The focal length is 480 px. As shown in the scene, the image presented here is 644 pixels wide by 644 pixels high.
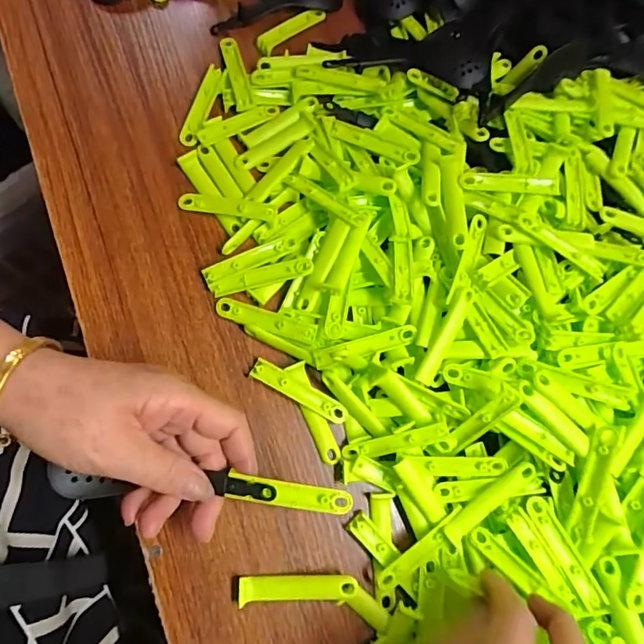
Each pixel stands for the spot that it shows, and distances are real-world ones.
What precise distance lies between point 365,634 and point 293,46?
0.46 m

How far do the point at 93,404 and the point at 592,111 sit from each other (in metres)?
0.43

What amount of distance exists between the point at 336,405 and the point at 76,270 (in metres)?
0.21

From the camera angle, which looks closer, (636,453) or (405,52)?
(636,453)

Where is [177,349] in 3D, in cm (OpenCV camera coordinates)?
(-10.4, 1.9, 34.6)

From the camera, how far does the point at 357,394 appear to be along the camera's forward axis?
1.137 ft

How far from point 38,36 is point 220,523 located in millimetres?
409

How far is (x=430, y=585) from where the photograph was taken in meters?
0.33

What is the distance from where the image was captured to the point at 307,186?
377mm

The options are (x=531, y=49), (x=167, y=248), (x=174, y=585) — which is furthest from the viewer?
(x=531, y=49)

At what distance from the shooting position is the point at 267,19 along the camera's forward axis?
0.42 meters

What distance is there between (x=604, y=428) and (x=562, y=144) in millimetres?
220

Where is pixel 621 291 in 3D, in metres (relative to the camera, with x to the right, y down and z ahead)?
(0.217, -0.022, 0.349)

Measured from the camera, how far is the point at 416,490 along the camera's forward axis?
33.7 centimetres

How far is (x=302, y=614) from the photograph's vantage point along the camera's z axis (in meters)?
0.32

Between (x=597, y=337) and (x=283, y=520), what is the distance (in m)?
0.25

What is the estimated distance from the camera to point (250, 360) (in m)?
0.35

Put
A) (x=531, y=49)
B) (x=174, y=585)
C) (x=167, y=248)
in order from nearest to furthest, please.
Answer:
1. (x=174, y=585)
2. (x=167, y=248)
3. (x=531, y=49)

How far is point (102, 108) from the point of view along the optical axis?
382 millimetres

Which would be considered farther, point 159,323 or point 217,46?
point 217,46

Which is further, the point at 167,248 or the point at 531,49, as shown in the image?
the point at 531,49

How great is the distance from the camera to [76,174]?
36.3 centimetres

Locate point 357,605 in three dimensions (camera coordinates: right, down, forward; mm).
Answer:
(23, 189, 325)
